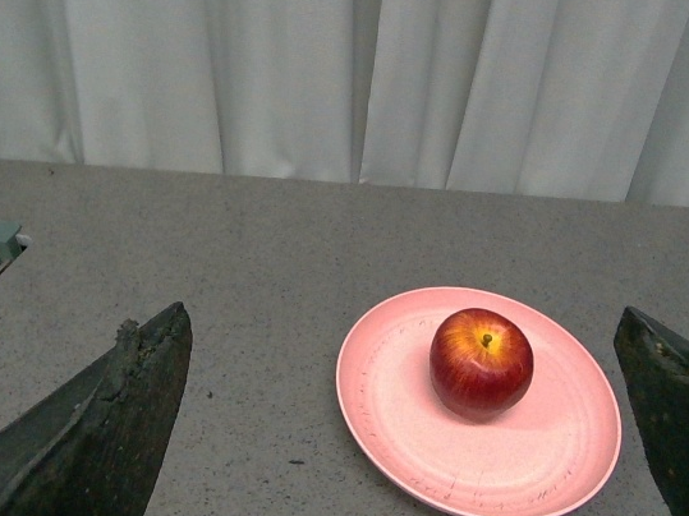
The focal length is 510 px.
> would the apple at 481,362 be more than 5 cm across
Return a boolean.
true
